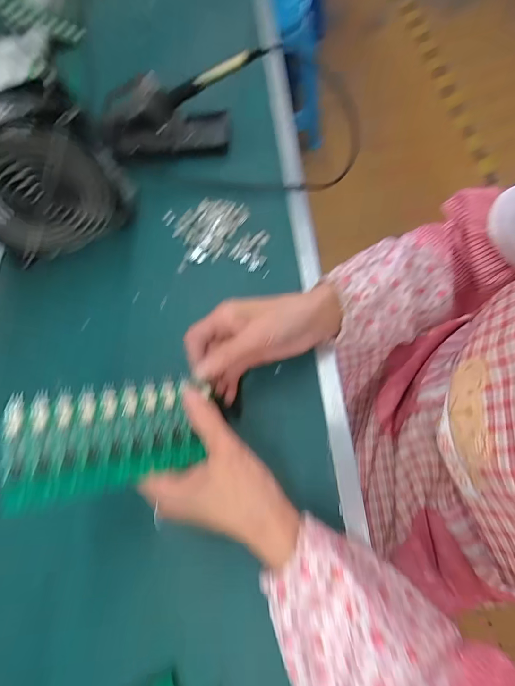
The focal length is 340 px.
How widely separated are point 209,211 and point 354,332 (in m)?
0.233

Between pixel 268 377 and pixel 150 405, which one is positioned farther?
pixel 268 377

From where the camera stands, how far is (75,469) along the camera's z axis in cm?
21.9

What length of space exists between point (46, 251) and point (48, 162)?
0.108m

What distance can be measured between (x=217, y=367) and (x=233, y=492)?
0.093 meters

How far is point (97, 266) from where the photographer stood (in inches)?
16.91

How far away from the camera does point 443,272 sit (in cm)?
33.3

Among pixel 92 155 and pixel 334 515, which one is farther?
pixel 92 155

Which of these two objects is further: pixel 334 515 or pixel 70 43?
pixel 70 43

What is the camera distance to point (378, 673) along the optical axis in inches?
7.34

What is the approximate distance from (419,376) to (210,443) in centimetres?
34.0

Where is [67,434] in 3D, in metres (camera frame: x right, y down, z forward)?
(-0.125, 0.060, 0.226)

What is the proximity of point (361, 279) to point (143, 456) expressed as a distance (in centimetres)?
23.1

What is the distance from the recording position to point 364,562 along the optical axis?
0.830 ft

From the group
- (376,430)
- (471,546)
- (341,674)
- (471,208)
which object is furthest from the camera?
(376,430)

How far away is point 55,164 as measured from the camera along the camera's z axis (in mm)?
337

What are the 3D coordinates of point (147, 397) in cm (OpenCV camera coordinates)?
(-8.3, 4.1, 25.8)

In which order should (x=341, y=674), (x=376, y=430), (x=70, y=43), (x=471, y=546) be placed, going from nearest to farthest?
(x=341, y=674)
(x=471, y=546)
(x=376, y=430)
(x=70, y=43)

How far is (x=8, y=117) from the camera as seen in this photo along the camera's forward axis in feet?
0.961

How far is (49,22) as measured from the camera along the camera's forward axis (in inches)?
23.47

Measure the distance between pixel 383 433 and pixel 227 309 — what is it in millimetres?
311

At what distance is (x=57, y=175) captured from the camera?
0.346 metres

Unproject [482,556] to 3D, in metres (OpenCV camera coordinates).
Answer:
(0.237, 0.226, 0.363)
